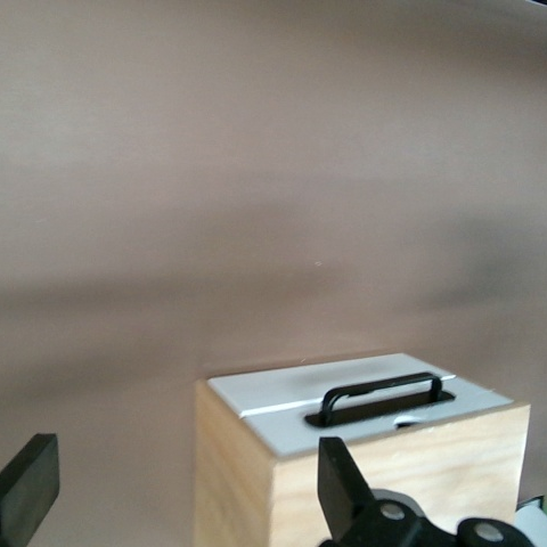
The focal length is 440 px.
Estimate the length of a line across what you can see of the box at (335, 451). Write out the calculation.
Actual size ≈ 39.4 cm
Endpoints: (196, 466), (525, 433)
Apparent size = sqrt((525 - 196)^2 + (466 - 433)^2) = 331 px
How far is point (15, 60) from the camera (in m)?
0.43
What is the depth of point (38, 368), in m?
0.49
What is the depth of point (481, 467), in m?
0.49
